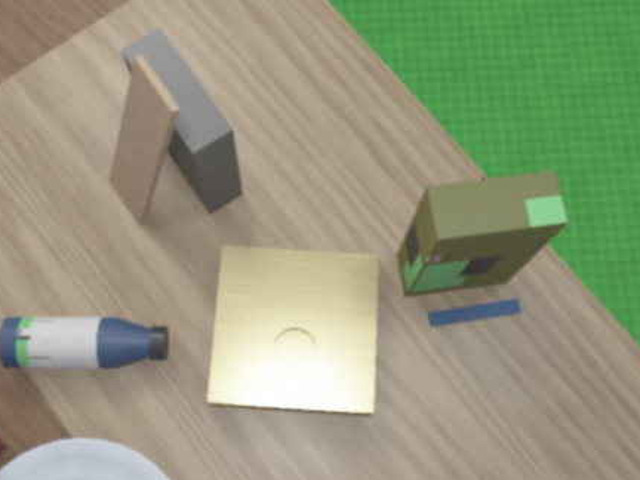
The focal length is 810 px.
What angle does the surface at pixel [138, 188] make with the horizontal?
69°
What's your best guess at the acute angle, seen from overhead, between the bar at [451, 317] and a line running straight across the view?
10°
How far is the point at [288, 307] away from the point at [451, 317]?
15 cm
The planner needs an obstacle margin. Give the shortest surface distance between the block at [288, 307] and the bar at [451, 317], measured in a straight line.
5 cm
